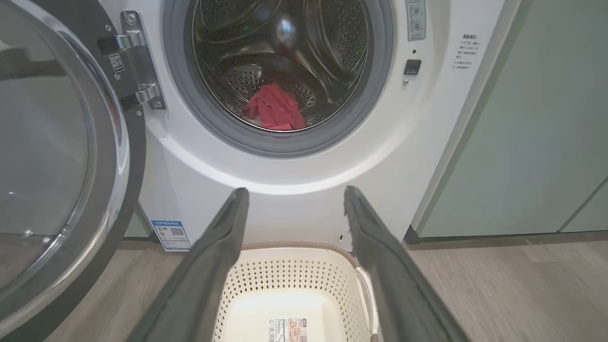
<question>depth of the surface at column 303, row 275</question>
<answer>0.55 m</answer>
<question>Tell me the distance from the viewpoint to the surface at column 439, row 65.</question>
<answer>0.35 m</answer>
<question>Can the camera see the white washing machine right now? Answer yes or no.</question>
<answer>yes</answer>
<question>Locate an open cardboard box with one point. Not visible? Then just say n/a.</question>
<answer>n/a</answer>
